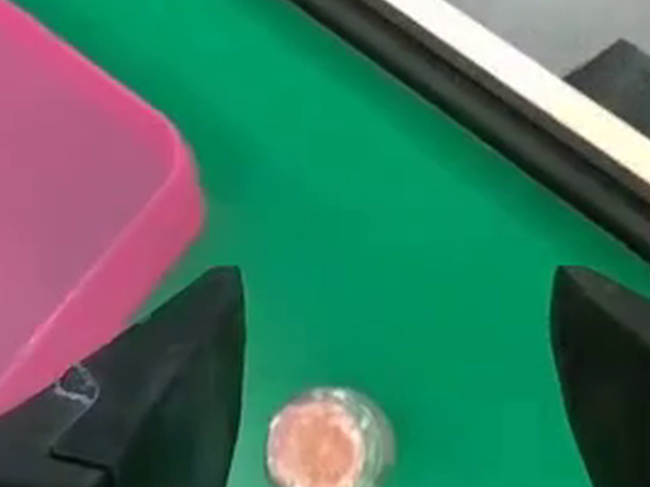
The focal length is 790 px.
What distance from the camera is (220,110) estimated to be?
13.64 inches

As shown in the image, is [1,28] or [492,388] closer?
[492,388]

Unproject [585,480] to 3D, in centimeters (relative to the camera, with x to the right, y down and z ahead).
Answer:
(9.4, 8.5, 29.1)

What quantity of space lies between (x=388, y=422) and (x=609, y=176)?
0.413 ft

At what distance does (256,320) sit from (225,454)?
230mm

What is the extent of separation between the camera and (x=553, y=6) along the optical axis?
1.265 m

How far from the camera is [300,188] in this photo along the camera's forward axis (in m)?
0.332

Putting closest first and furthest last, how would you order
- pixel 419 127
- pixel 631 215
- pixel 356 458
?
pixel 356 458
pixel 631 215
pixel 419 127

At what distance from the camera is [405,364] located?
0.310 m

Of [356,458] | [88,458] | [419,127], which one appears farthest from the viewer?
[419,127]

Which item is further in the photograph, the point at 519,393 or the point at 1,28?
the point at 1,28

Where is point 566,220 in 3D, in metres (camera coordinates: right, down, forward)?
(0.096, -0.009, 0.312)

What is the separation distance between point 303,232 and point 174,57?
0.104 metres

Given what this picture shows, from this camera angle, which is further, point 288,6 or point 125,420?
point 288,6

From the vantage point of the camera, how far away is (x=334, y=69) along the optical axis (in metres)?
0.342

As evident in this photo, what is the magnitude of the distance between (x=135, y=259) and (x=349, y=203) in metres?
0.090

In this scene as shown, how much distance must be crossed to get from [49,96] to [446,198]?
0.598 ft

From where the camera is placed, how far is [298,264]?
0.325 meters

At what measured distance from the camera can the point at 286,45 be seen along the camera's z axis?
0.349 meters

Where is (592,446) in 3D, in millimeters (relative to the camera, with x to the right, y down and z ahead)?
(33, 24, 98)

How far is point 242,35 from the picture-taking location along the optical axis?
0.353 m

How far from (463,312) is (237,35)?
0.521 feet

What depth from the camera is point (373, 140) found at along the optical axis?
332 mm
